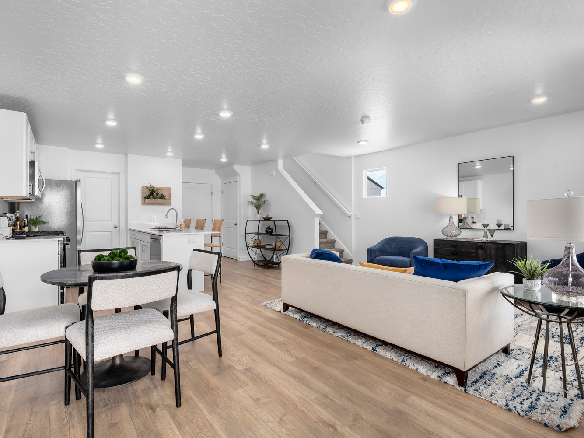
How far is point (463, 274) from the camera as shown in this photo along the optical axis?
2293mm

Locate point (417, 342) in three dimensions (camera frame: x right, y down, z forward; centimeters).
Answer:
(91, 90, 234)

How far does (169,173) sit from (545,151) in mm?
6257

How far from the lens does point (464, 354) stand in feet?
6.81

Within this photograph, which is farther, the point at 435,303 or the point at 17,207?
the point at 17,207

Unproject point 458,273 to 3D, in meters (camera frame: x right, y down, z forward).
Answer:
(1.18, 0.39, 2.30)

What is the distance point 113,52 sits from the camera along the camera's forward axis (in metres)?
2.25

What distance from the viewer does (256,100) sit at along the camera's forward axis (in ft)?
10.9

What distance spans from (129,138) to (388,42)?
4.10 metres

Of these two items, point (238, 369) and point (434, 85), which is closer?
point (238, 369)

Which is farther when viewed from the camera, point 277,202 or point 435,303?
point 277,202

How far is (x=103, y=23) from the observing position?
1.91 m

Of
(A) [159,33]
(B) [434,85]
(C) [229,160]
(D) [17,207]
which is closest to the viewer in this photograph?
(A) [159,33]

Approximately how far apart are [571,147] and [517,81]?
172 centimetres

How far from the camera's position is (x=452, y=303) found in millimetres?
2126

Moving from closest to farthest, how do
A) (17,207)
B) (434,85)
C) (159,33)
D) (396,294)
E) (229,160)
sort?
(159,33)
(396,294)
(434,85)
(17,207)
(229,160)

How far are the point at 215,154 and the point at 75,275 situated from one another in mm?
4533

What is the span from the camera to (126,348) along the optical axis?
65.7 inches

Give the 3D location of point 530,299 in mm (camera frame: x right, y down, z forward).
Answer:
(1436, 482, 1962)

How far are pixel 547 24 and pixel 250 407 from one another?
2.97 meters

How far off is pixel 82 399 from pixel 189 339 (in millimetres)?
711

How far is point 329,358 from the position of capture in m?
2.50

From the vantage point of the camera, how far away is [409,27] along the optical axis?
205 cm
